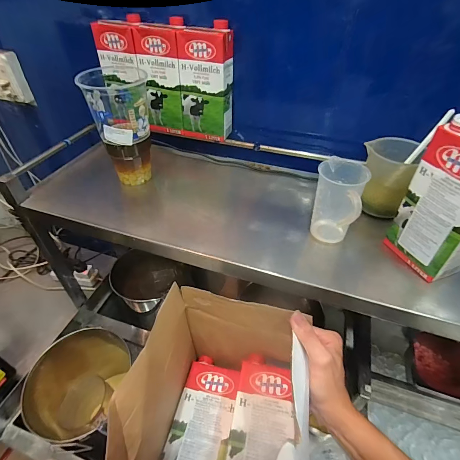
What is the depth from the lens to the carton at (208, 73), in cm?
59.3
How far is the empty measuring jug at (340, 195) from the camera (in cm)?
45.3
